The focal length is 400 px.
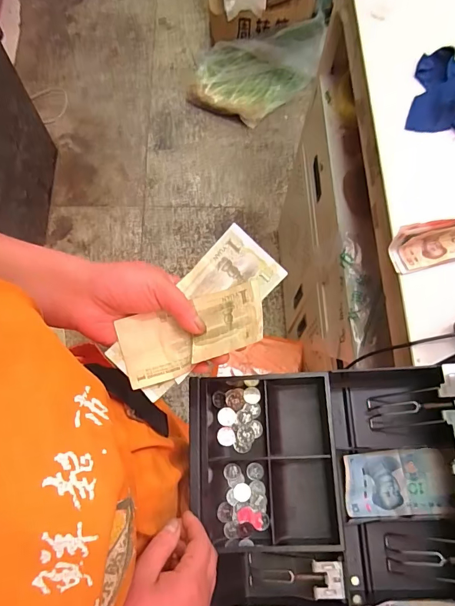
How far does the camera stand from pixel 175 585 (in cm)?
27.4

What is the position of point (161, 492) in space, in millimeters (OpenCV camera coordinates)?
(-62, 179, 348)

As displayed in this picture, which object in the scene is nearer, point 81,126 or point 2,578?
point 2,578

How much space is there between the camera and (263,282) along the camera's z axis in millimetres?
335

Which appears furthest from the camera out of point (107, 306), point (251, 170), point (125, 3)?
point (125, 3)

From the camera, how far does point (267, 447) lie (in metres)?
0.428

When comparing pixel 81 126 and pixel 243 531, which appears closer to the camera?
pixel 243 531

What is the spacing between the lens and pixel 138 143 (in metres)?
1.962

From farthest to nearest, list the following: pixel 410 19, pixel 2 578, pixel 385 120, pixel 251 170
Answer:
1. pixel 251 170
2. pixel 410 19
3. pixel 385 120
4. pixel 2 578

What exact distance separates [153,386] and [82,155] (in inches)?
63.07

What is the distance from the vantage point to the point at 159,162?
1768mm

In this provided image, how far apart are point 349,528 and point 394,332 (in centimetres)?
27.3

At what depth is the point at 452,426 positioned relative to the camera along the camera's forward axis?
39.0 cm

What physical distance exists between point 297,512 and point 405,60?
0.719 metres

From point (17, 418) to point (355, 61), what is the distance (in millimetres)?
826

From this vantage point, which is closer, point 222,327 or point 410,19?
point 222,327

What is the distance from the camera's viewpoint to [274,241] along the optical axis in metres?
1.599

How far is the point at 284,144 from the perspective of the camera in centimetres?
181.3

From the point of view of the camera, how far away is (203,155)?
1.696 metres

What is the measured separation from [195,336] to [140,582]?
19.8cm

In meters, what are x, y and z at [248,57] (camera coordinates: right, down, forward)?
(0.084, -0.965, 1.770)

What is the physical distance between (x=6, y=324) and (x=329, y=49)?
993 mm

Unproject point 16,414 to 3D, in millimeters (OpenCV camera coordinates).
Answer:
(-103, 56, 186)
